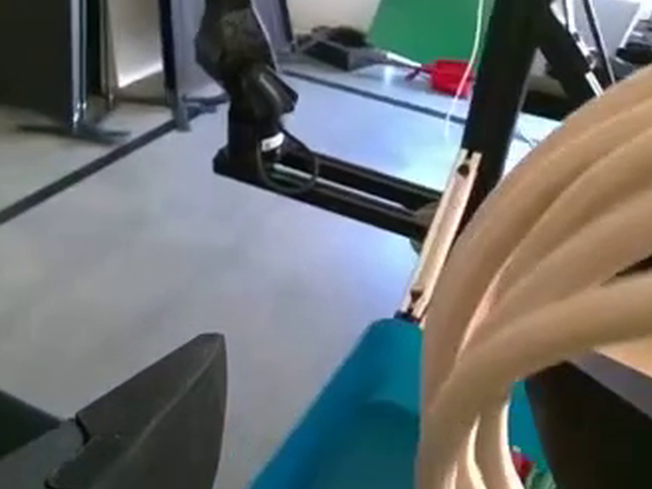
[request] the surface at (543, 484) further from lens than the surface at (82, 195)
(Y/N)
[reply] N
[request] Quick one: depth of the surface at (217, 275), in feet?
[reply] ~6.4ft
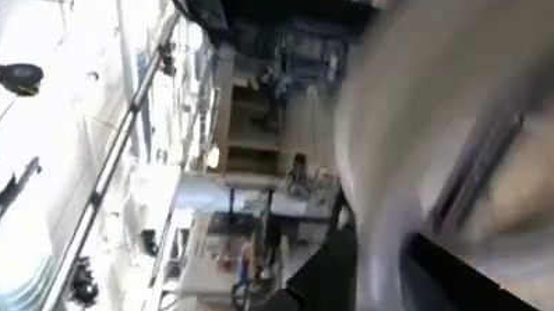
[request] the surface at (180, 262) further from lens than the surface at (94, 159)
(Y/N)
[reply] Y
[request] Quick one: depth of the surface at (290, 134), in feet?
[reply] ~17.5ft
